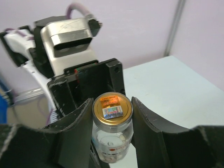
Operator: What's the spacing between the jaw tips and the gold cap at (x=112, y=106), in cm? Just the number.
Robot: 1.6
